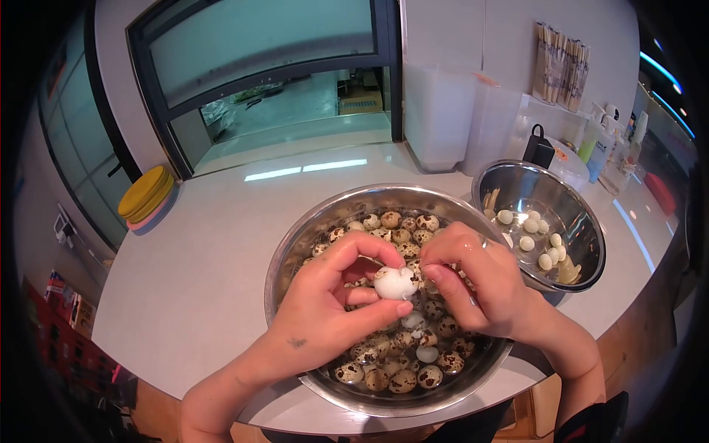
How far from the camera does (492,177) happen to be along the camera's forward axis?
321 millimetres

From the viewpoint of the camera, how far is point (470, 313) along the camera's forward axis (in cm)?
13.1

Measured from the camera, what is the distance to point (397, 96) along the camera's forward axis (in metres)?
0.49

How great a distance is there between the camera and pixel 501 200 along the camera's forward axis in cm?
34.3

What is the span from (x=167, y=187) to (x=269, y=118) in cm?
60.3

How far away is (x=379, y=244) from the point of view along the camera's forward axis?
5.53 inches

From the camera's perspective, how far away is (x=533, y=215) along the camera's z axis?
1.155ft

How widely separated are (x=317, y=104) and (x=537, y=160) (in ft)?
3.10

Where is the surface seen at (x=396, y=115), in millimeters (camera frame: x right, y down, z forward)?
(96, -271, 536)

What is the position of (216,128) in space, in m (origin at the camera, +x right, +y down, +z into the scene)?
(-0.632, -0.407, 0.799)

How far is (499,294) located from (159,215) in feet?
2.45

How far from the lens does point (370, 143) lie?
1.972 ft

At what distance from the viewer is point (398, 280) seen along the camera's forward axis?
0.14 meters

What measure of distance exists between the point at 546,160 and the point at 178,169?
1.02 meters

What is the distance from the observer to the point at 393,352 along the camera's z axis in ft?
0.73

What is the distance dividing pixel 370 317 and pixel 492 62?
0.63 metres

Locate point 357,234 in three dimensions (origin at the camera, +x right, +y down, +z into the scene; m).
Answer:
(-0.001, 0.009, 0.141)
